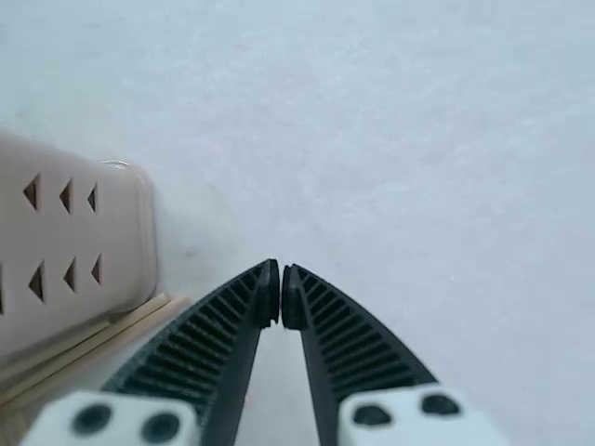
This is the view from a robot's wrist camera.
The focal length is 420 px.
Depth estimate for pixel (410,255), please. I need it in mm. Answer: 196
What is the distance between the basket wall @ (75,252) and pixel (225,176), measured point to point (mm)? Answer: 79
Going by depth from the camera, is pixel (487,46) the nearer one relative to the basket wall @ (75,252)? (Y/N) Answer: N
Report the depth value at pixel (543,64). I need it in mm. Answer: 192
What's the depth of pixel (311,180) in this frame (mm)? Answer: 201
